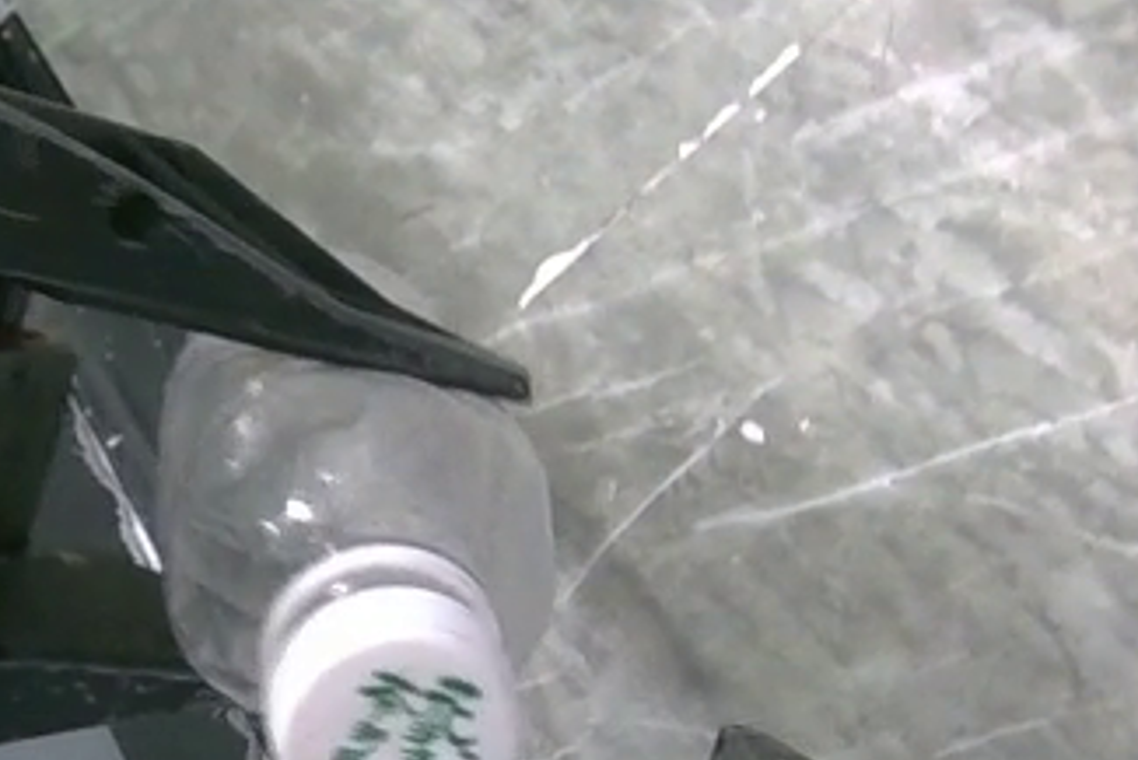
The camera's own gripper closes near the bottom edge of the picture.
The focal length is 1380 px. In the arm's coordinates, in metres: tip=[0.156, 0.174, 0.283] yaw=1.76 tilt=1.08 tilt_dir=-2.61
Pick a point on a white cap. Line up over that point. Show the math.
White cap: at (393, 716)
Where the gripper would land: (381, 747)
Offset right in the image ≈ 0.002 m
Offset up in the image ≈ 0.003 m
Image right, in the arm's axes = (cos(yaw), sin(yaw)) = (cos(1.76), sin(1.76)) = (-0.188, 0.982)
Image up, in the arm's axes = (-sin(yaw), cos(yaw)) = (-0.982, -0.188)
Move = offset right * image right + offset up * image up = 0.002 * (-0.188, 0.982) + 0.003 * (-0.982, -0.188) = (-0.003, 0.001) m
Goal = tip + move = (0.156, 0.174) + (-0.003, 0.001) = (0.153, 0.175) m
Distance to move = sqrt((-0.003)^2 + 0.001^2) = 0.003 m
Already lined up (within 0.02 m)? 0.003 < 0.02, so yes
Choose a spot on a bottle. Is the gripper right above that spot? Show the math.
Bottle: at (351, 523)
Where the gripper would land: (381, 747)
Offset right in the image ≈ -0.016 m
Offset up in the image ≈ 0.029 m
Image right, in the arm's axes = (cos(yaw), sin(yaw)) = (cos(1.76), sin(1.76)) = (-0.188, 0.982)
Image up, in the arm's axes = (-sin(yaw), cos(yaw)) = (-0.982, -0.188)
Move = offset right * image right + offset up * image up = -0.016 * (-0.188, 0.982) + 0.029 * (-0.982, -0.188) = (-0.025, -0.021) m
Goal = tip + move = (0.156, 0.174) + (-0.025, -0.021) = (0.131, 0.153) m
Distance to move = sqrt((-0.025)^2 + (-0.021)^2) = 0.033 m
Lined up (within 0.02 m)? 0.033 >= 0.02, so no
